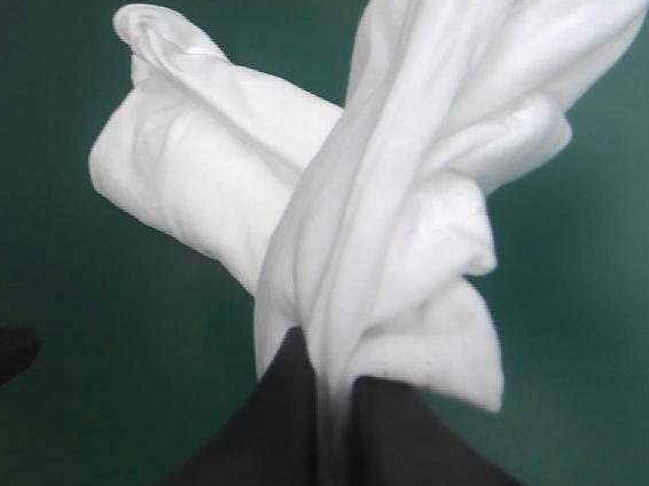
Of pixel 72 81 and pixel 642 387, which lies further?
pixel 72 81

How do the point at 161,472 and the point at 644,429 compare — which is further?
the point at 161,472

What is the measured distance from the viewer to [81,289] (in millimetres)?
399

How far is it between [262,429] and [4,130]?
0.45 metres

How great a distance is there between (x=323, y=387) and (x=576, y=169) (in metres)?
0.22

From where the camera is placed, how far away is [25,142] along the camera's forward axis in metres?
0.43

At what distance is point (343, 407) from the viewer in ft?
0.34

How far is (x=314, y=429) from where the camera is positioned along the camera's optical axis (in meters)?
0.10

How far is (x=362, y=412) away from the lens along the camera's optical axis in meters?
0.09

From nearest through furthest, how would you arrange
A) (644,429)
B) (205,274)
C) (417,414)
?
(417,414) → (644,429) → (205,274)

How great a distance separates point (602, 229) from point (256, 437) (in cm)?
23.9

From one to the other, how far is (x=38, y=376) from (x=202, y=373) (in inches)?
5.52

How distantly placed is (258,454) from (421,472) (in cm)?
2.1

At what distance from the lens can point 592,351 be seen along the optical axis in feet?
0.88

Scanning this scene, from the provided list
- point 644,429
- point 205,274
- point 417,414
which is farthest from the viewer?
point 205,274

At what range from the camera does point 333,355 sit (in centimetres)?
10.4

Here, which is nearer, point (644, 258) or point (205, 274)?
point (644, 258)

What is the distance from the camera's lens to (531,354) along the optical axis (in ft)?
0.92

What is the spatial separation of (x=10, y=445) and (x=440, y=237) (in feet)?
1.36

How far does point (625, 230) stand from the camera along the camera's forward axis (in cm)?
26.6

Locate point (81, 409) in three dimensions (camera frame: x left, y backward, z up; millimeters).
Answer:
(164, -391, -113)

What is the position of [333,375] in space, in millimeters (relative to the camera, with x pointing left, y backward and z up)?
(-2, -103, -24)

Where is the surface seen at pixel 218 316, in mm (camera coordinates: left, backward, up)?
(65, -352, -46)
